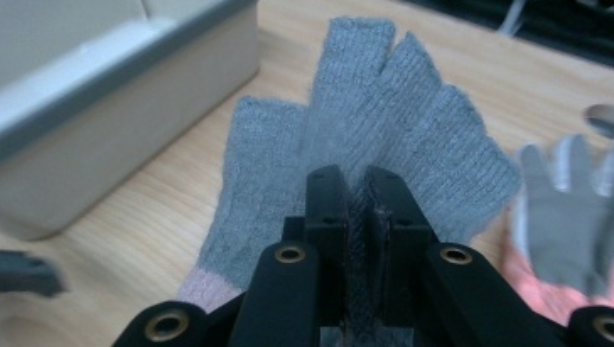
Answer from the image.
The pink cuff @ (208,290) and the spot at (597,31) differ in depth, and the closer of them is the pink cuff @ (208,290).
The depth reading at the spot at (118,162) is 25.9cm.
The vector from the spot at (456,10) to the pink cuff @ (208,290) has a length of 176.3cm.
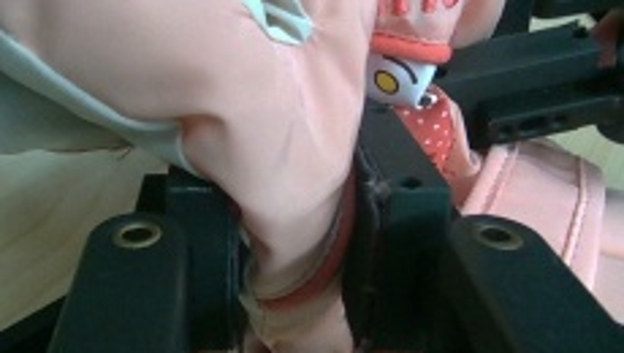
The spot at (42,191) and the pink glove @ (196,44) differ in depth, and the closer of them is the pink glove @ (196,44).
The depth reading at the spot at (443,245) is 7.7cm.
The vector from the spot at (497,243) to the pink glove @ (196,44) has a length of 4.3cm.
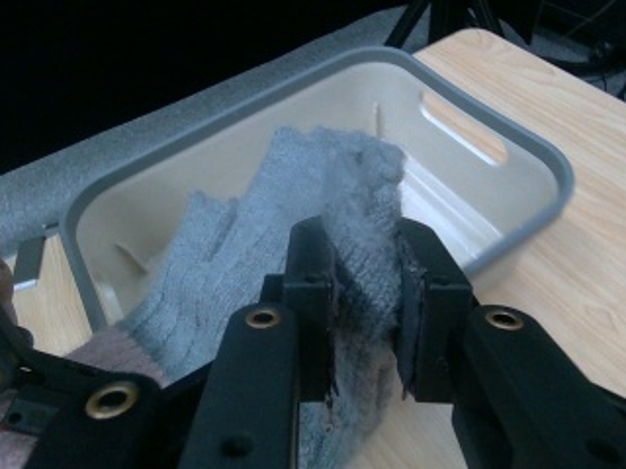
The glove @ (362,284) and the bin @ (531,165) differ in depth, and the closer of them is the glove.
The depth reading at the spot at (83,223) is 27.2cm.
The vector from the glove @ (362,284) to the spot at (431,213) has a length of 25.5cm.
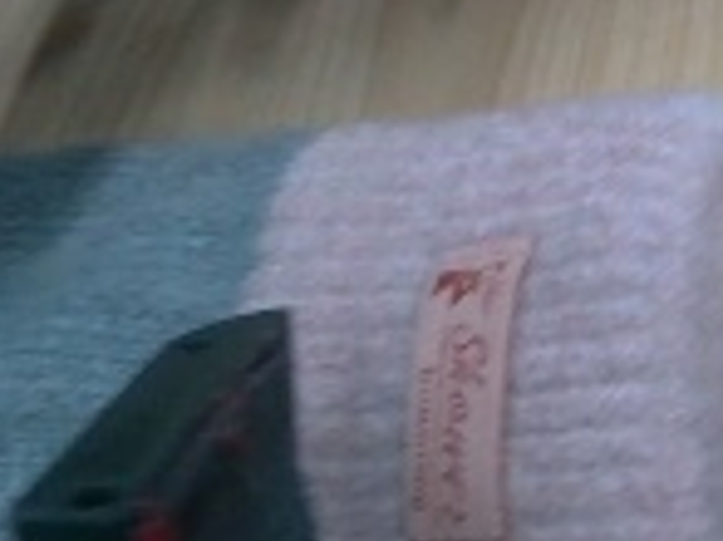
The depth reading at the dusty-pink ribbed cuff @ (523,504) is 11.6cm.
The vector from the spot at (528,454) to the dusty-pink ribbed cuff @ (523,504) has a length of 0.6cm.
